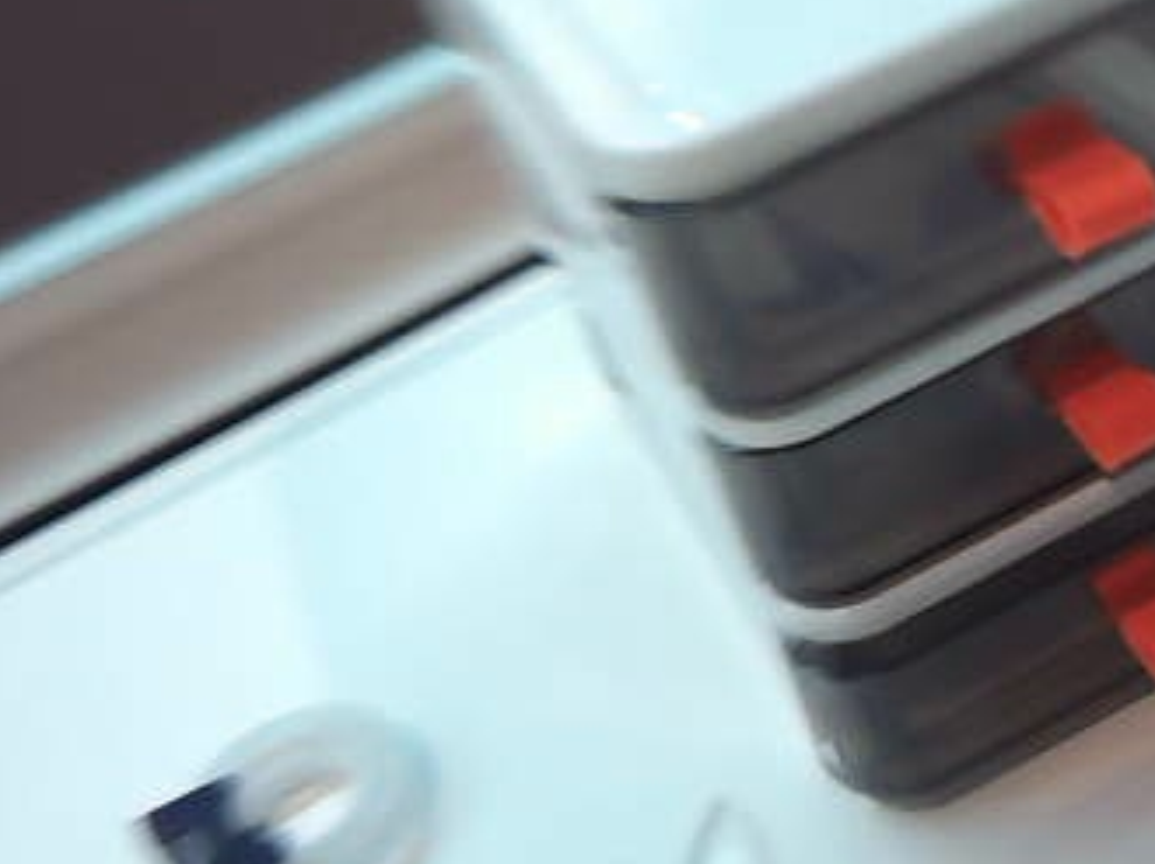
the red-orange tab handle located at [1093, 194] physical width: 1.7 cm
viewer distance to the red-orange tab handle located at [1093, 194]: 23.7 cm
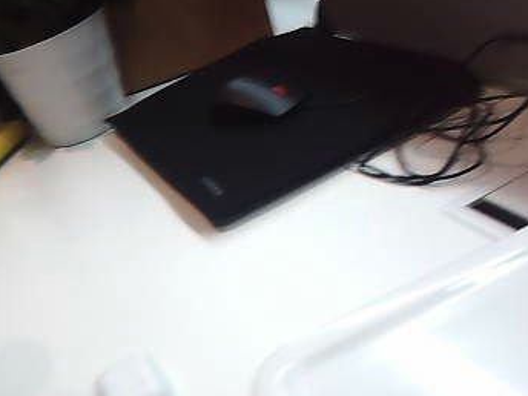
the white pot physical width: 13.4 cm
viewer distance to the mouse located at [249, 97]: 70.1 cm
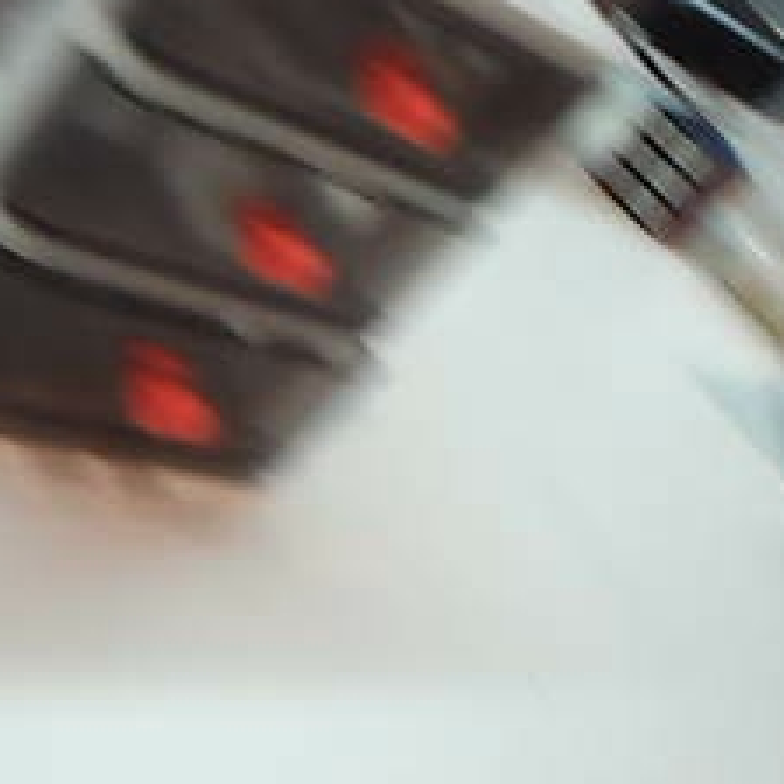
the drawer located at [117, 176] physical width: 3.8 cm
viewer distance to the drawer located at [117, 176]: 37.0 cm
